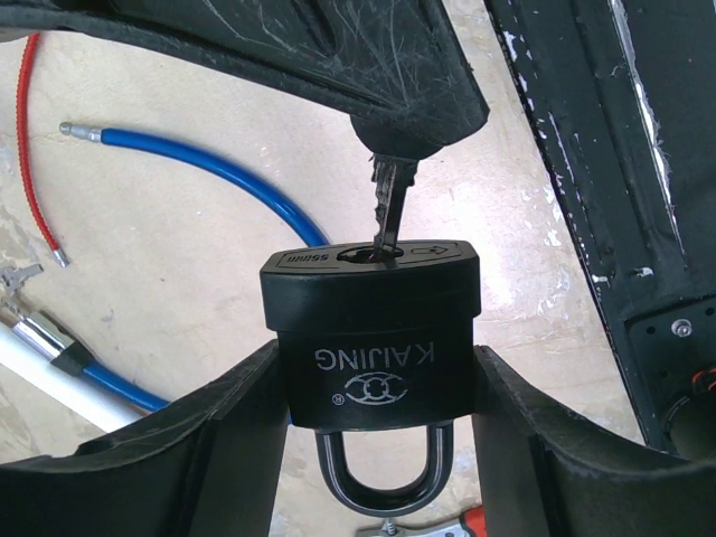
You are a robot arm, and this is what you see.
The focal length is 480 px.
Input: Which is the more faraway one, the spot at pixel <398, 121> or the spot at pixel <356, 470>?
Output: The spot at pixel <356, 470>
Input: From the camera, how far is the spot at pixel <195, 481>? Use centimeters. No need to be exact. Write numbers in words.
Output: Eight centimetres
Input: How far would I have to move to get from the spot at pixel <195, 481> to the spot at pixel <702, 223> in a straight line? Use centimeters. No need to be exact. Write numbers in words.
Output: Thirty-four centimetres
